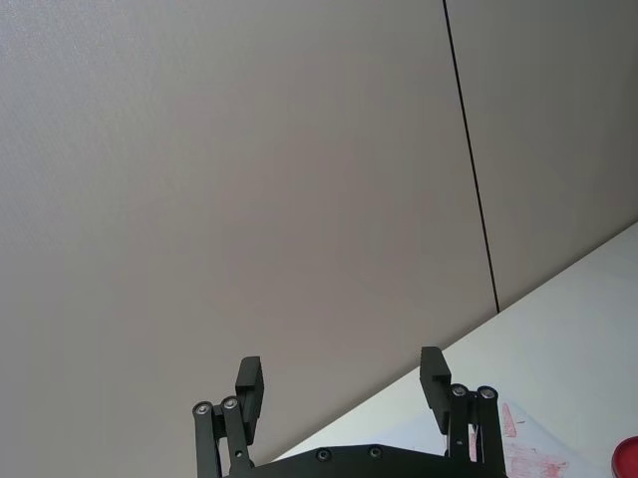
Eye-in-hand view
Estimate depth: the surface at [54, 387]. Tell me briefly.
310 mm.
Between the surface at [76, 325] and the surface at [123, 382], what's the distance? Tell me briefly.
Estimated: 64 mm.
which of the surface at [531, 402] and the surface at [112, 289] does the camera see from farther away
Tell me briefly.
My answer is the surface at [531, 402].
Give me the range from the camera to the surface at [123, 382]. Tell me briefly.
I'd say 332 mm.
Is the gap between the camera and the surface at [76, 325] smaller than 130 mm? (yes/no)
no
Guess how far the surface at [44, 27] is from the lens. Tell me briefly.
Estimated at 277 mm.
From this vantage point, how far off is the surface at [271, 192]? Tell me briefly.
367 mm or so.
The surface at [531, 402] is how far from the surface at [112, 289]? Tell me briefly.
My estimate is 392 mm.
